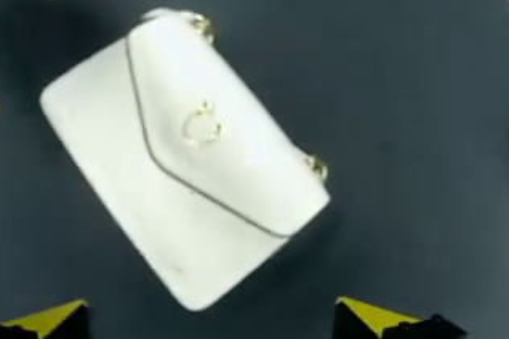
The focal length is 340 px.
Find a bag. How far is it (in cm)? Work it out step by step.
Location: (186, 175)
Opposite edges: (108, 212), (255, 97)
Span in pixels = sqrt((255 - 108)**2 + (212 - 97)**2) = 187 px
Real span ~ 13.0 cm
Distance = focal length * real span / span in pixels = 340 * 13.0 / 187 = 23.6 cm
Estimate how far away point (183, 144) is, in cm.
22.8
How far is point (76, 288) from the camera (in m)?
0.276
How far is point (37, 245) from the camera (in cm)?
28.0
